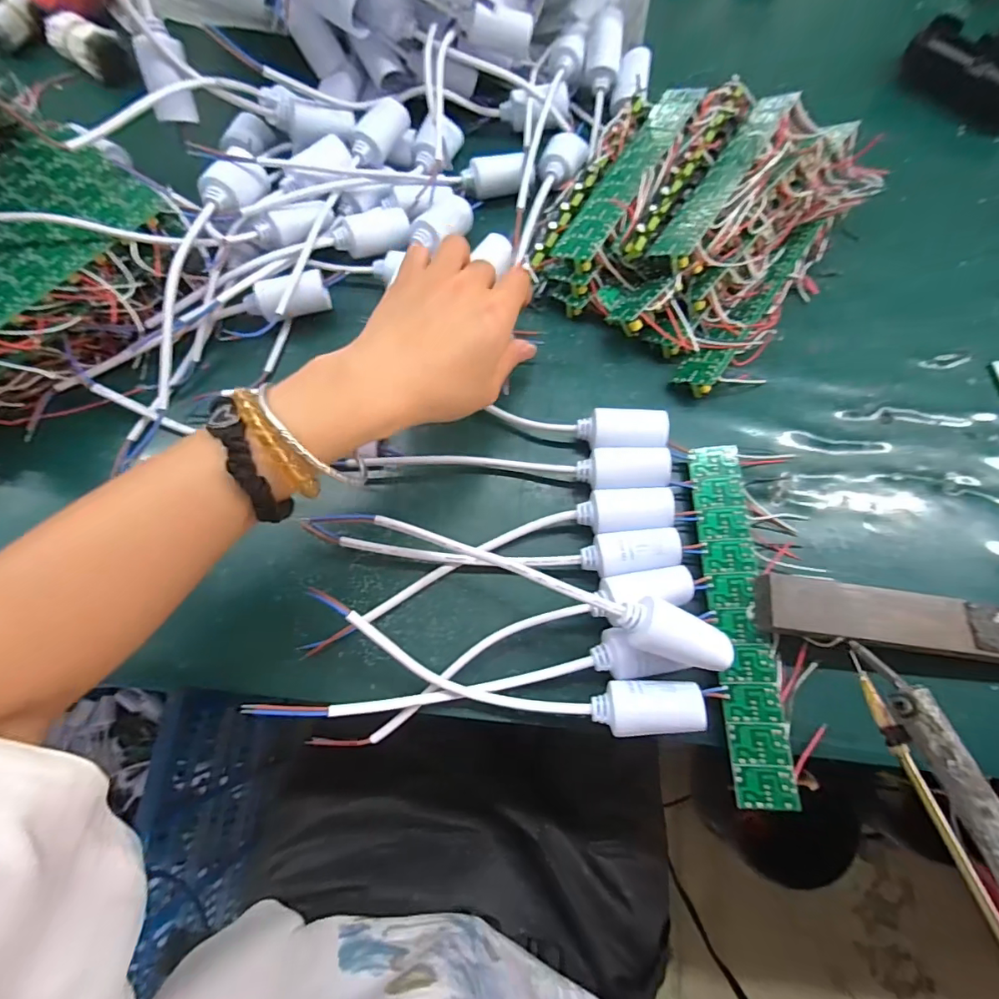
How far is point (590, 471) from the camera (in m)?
0.300
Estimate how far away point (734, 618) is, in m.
0.269
